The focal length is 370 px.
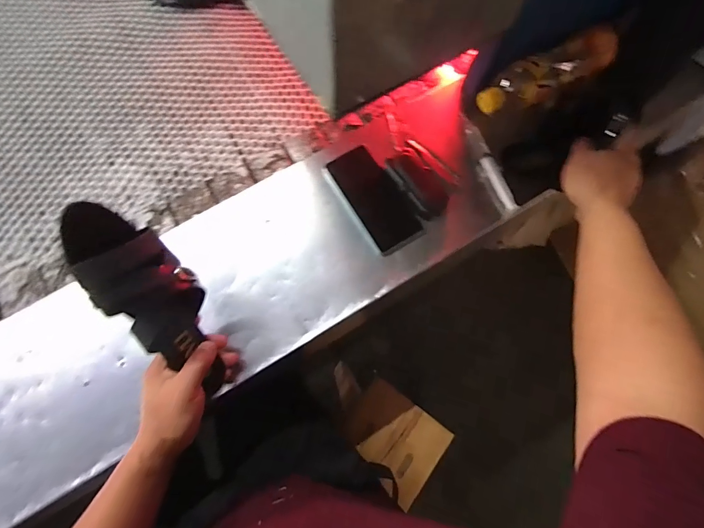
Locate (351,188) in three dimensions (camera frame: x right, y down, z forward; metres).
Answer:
(-0.002, -0.110, 0.533)

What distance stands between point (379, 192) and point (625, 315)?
0.32m

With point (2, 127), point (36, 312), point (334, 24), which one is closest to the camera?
point (334, 24)

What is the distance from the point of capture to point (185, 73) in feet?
2.02

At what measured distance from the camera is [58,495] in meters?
0.42

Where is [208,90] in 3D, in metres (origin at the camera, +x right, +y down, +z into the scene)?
(-0.242, -0.291, 0.609)

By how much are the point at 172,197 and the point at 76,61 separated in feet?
1.07

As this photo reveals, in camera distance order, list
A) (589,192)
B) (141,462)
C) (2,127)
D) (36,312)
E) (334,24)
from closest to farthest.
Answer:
1. (334,24)
2. (141,462)
3. (589,192)
4. (36,312)
5. (2,127)

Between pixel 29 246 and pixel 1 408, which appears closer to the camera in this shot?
pixel 1 408

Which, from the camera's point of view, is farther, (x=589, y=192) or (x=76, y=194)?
(x=76, y=194)

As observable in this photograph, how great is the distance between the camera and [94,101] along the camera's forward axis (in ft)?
1.95

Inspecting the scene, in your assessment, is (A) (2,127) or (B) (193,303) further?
(A) (2,127)

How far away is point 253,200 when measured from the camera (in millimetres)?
527

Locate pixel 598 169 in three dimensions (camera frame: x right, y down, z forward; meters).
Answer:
(0.284, -0.109, 0.429)

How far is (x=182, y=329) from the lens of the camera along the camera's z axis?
1.325 ft

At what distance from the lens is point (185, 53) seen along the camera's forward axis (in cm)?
62.8

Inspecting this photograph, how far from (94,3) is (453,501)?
5.365 feet

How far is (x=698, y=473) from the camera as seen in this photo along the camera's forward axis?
23.0 centimetres

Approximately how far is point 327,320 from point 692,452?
0.35 m

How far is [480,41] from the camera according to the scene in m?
0.45

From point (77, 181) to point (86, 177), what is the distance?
14mm

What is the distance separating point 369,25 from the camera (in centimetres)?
33.0

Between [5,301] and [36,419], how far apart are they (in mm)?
175
